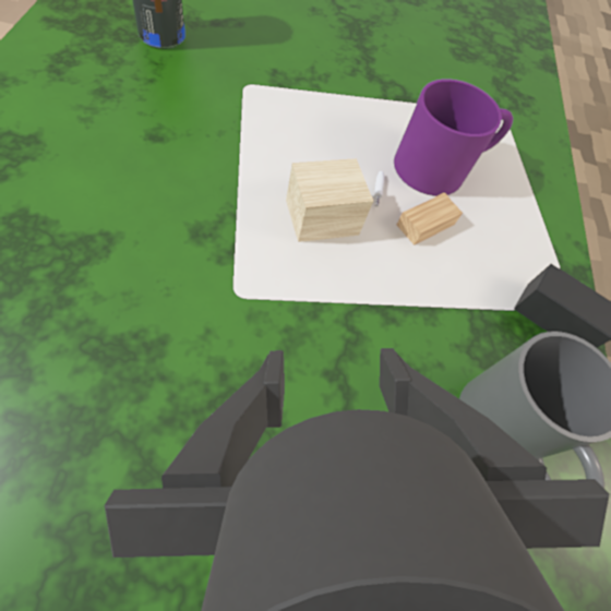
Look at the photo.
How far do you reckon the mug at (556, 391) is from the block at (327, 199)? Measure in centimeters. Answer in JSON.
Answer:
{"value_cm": 23.7}
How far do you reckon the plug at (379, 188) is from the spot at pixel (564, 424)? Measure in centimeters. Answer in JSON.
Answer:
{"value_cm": 26.7}
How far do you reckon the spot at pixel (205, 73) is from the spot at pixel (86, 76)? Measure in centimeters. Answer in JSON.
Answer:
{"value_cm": 12.6}
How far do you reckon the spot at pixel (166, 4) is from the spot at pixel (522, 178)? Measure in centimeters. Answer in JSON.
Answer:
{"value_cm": 43.1}
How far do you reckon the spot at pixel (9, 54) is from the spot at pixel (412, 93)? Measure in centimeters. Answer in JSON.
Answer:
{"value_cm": 45.4}
